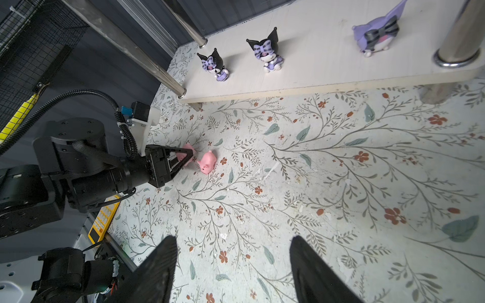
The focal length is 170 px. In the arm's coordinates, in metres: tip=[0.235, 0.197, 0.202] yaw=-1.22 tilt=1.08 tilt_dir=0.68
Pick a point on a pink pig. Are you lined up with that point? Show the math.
Pink pig: at (208, 161)
Where the gripper would land if it went straight down: (304, 248)
Offset right in the image ≈ -0.163 m
Offset up in the image ≈ 0.158 m
Image right, in the arm's axes = (cos(yaw), sin(yaw)) = (cos(-1.22), sin(-1.22)) = (0.344, -0.939)
Image up, in the arm's axes = (-sin(yaw), cos(yaw)) = (0.939, 0.344)
Move = offset right × image right + offset up × image up = -0.163 × (0.344, -0.939) + 0.158 × (0.939, 0.344) = (0.092, 0.207) m
Target = tip + move = (0.235, 0.197) + (0.092, 0.207) = (0.327, 0.404) m
Length of the move = √(0.092² + 0.207²) = 0.227 m
Lined up (within 0.02 m)? 0.227 ≥ 0.02, so no
